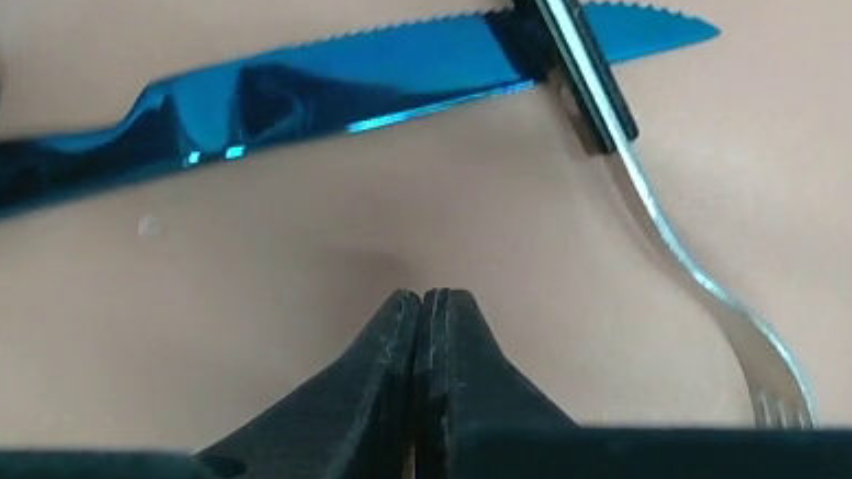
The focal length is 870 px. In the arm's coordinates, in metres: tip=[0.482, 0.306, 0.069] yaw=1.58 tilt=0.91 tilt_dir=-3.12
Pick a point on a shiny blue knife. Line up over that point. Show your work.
Shiny blue knife: at (363, 80)
Spot straight below the gripper: (429, 293)
Error right in the picture ≈ -0.014 m
Error up in the picture ≈ 0.044 m
Picture right, in the arm's axes = (cos(yaw), sin(yaw)) = (cos(1.58), sin(1.58)) = (-0.009, 1.000)
Picture up, in the arm's axes = (-sin(yaw), cos(yaw)) = (-1.000, -0.009)
Move = error right × picture right + error up × picture up = -0.014 × (-0.009, 1.000) + 0.044 × (-1.000, -0.009) = (-0.044, -0.014) m
Target = tip + move = (0.482, 0.306) + (-0.044, -0.014) = (0.438, 0.292) m
Length of the move = √((-0.044)² + (-0.014)²) = 0.046 m
Lined up already (within 0.02 m)? 0.046 ≥ 0.02, so no
